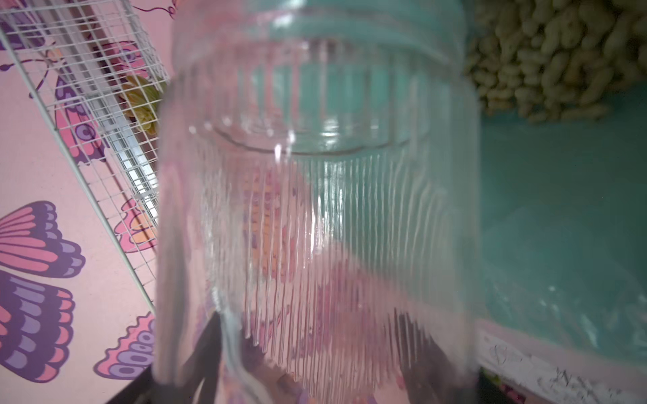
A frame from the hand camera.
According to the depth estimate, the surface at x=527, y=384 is four hundred twenty millimetres from the camera.
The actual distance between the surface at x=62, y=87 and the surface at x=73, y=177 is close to one hundred twenty-five millimetres.
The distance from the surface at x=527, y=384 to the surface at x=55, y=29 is nine hundred forty-nine millimetres.
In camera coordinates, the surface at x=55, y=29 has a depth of three hundred twenty-five millimetres.
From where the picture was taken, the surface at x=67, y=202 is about three hundred twenty millimetres away.
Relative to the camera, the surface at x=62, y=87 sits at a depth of three hundred twenty-eight millimetres.
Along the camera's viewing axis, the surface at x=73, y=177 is three hundred twenty-five millimetres out.
